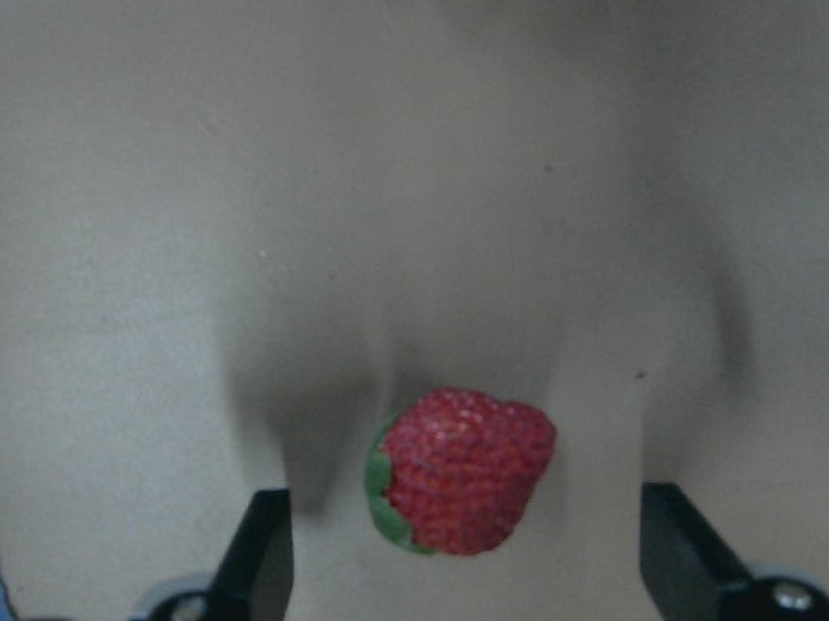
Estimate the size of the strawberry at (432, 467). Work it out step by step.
True size ≈ 3.2 cm
Edges: (370, 451), (532, 493)
Apparent size = sqrt((532 - 370)^2 + (493 - 451)^2) = 167 px
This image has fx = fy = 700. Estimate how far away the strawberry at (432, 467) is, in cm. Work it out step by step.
Distance from the camera = focal length * true size / apparent size = 700 * 3.2 / 167 = 13.4 cm
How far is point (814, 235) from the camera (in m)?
0.154
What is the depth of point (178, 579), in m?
0.158
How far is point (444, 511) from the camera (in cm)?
12.8
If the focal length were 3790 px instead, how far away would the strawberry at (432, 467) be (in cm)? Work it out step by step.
Distance from the camera = focal length * true size / apparent size = 3790 * 3.2 / 167 = 72.6 cm
